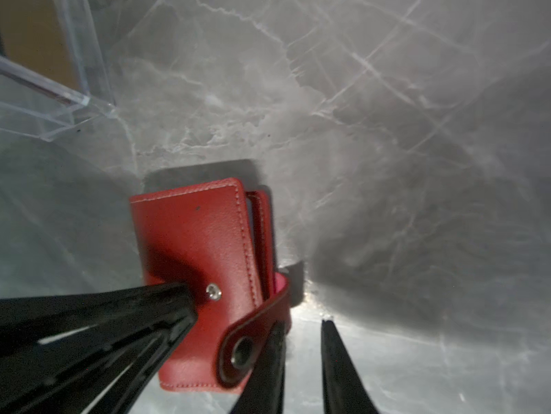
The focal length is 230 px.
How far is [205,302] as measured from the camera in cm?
12.4

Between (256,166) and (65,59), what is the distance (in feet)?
0.35

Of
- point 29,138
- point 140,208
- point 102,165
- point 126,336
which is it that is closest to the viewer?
point 126,336

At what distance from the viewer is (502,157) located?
0.271 ft

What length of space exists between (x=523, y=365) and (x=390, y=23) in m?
0.15

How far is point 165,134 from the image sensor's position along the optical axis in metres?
0.14

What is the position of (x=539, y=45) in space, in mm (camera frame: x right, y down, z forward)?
(98, -56, 74)

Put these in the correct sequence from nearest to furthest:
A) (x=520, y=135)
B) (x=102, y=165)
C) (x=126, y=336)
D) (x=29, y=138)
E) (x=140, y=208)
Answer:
(x=520, y=135) → (x=126, y=336) → (x=140, y=208) → (x=102, y=165) → (x=29, y=138)

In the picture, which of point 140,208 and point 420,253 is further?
point 140,208

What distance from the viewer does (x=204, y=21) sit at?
0.12 m

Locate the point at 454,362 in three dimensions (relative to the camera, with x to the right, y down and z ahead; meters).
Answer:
(0.082, 0.066, 0.099)

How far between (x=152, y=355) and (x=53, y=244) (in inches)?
5.33

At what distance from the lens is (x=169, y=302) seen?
0.12 m

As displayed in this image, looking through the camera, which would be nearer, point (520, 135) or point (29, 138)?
point (520, 135)

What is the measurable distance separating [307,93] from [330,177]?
0.04 meters

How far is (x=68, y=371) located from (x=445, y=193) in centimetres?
15.4

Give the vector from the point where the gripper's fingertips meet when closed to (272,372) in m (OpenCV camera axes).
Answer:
(-0.010, -0.003, -0.026)

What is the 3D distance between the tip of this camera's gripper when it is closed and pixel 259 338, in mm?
17

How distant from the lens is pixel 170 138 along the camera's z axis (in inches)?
5.48

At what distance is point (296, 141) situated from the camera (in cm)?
11.2

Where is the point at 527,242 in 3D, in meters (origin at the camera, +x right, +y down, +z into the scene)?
(0.102, 0.013, 0.083)

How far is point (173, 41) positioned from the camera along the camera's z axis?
0.13 meters

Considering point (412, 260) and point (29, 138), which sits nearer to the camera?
point (412, 260)

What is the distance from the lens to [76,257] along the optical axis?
181mm

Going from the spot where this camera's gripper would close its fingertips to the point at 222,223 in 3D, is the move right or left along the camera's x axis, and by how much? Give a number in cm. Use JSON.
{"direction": "left", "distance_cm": 3.4}

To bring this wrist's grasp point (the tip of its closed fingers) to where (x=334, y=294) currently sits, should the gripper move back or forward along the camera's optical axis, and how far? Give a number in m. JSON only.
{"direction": "forward", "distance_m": 0.021}

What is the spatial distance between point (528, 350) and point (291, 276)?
0.11 metres
